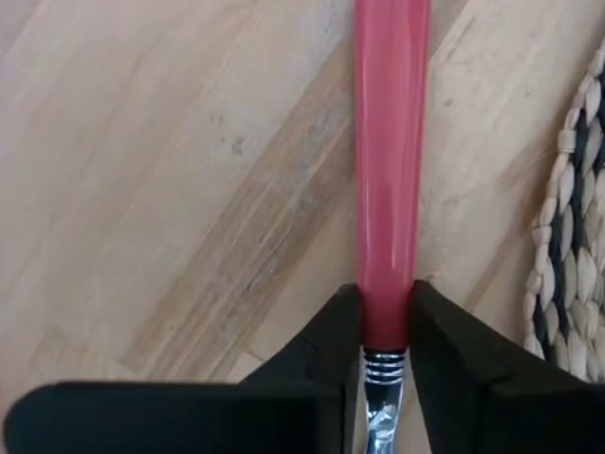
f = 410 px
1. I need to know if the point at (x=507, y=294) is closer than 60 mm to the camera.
Nope.
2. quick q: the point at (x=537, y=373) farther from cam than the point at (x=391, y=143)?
Nope.
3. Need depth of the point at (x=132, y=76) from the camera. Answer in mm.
106 mm.
